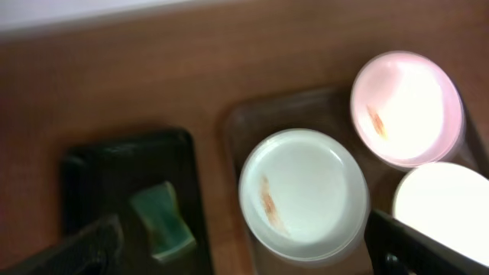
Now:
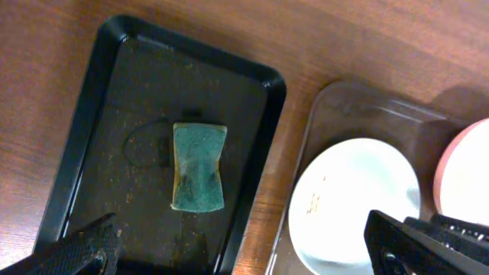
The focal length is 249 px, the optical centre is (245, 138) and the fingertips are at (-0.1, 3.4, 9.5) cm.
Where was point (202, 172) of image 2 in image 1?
[162, 221]
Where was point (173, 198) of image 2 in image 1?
[150, 250]
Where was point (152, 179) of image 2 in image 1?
[131, 244]
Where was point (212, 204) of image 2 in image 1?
[180, 241]
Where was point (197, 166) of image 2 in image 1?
[156, 219]
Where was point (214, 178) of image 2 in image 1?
[176, 220]
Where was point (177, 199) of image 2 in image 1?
[153, 249]
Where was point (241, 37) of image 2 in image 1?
[156, 118]
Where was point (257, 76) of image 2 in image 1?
[172, 136]
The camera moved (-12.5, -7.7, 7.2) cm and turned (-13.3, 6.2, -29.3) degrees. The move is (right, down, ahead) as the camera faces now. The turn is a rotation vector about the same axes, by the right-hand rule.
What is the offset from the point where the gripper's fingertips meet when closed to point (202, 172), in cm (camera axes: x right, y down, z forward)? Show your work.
In image 1: (162, 221)
Lens distortion: small
Corrected for the turn = (162, 221) rotated by (13.3, -6.2, 29.3) degrees = (118, 107)
Parallax in x = 118 - 202 = -84 px
Pixels from centre = 118 - 245 = -127 px
Depth = (focal length * move right - pixels from centre * move ahead) / parallax = (249 * (-12.5) - (-127) * 7.2) / (-84) = (-3112.5 - (-914.4)) / (-84) = -2198.1 / (-84) = 26.2 cm
Right of the camera = (x - centre x) * depth / focal length = (202 - 245) * 26.2 / 249 = -4.5 cm
Down from the camera = (y - centre y) * depth / focal length = (172 - 138) * 26.2 / 249 = 3.6 cm
Offset = (right, down, depth) - fingertips = (-4.5, 3.6, 26.2) - (-0.1, 3.4, 9.5) = (-4.4, 0.2, 16.7) cm
Between the fingers? no
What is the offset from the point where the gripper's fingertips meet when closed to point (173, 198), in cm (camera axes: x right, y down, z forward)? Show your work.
In image 1: (150, 250)
Lens distortion: small
Corrected for the turn = (150, 250) rotated by (13.3, -6.2, 29.3) degrees = (95, 127)
Parallax in x = 95 - 173 = -78 px
Pixels from centre = 95 - 245 = -150 px
Depth = (focal length * move right - pixels from centre * move ahead) / parallax = (249 * (-12.5) - (-150) * 7.2) / (-78) = (-3112.5 - (-1080)) / (-78) = -2032.5 / (-78) = 26.1 cm
Right of the camera: about -7.6 cm
Down from the camera: about 6.4 cm
Offset = (right, down, depth) - fingertips = (-7.6, 6.4, 26.1) - (-0.1, 3.4, 9.5) = (-7.5, 3.0, 16.6) cm
Between the fingers? no
